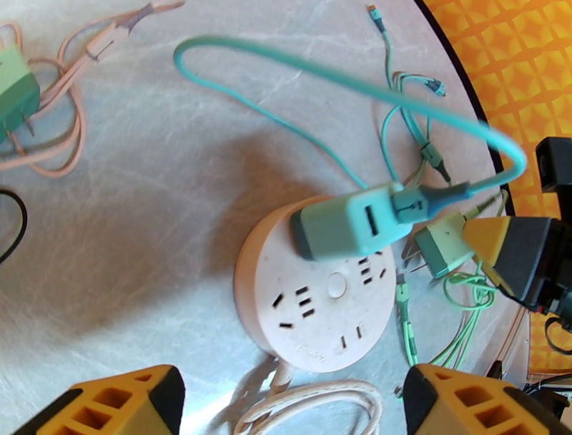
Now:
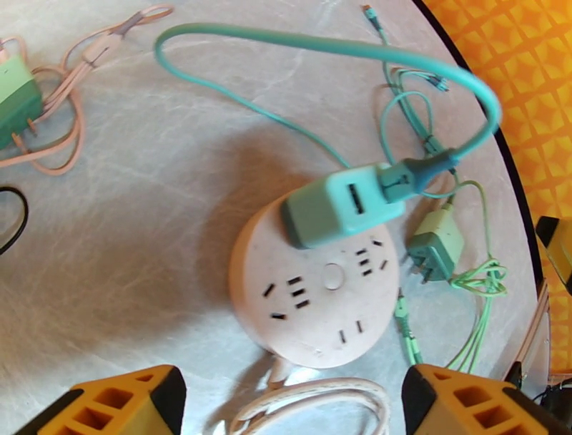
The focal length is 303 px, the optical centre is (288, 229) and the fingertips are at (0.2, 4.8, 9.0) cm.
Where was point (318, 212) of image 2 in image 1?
[333, 231]
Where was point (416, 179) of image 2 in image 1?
[429, 206]
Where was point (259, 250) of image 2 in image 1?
[270, 262]
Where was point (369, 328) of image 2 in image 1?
[367, 334]
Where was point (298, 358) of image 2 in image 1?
[302, 363]
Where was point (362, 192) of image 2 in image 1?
[377, 213]
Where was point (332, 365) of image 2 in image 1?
[333, 369]
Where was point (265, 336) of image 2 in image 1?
[272, 343]
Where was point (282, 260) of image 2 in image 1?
[291, 271]
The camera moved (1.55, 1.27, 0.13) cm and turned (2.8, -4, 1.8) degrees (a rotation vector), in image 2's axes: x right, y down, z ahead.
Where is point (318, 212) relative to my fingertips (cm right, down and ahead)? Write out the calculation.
In image 1: (333, 231)
Lens distortion: small
Corrected for the turn = (333, 231) rotated by (-2.8, 4, -1.8) degrees = (355, 244)
Parallax in x = 355 − 318 = 37 px
Pixels from centre = 355 − 288 = 67 px
Depth = (focal length × move right − pixels from centre × move ahead) / parallax = (303 × 1.55 − 67 × 0.13) / 37 = (469.65 − 8.71) / 37 = 460.94 / 37 = 12.5 cm
Right of the camera = (x − centre x) × depth / focal length = (318 − 288) × 12.5 / 303 = 1.2 cm
Down from the camera = (y − centre y) × depth / focal length = (212 − 229) × 12.5 / 303 = -0.7 cm
Offset = (right, down, depth) − fingertips = (1.2, -0.7, 12.5) − (0.2, 4.8, 9.0) = (1.0, -5.5, 3.5) cm
Between the fingers? no
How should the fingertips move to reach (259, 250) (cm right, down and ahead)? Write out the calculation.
In image 1: (270, 262)
Lens distortion: small
Corrected for the turn = (270, 262) rotated by (-2.8, 4, -1.8) degrees = (292, 277)
Parallax in x = 292 − 259 = 33 px
Pixels from centre = 292 − 288 = 4 px
Depth = (focal length × move right − pixels from centre × move ahead) / parallax = (303 × 1.55 − 4 × 0.13) / 33 = (469.65 − 0.52) / 33 = 469.13 / 33 = 14.2 cm
Right of the camera = (x − centre x) × depth / focal length = (259 − 288) × 14.2 / 303 = -1.4 cm
Down from the camera = (y − centre y) × depth / focal length = (250 − 229) × 14.2 / 303 = 1.0 cm
Offset = (right, down, depth) − fingertips = (-1.4, 1.0, 14.2) − (0.2, 4.8, 9.0) = (-1.6, -3.8, 5.2) cm
Between the fingers? no
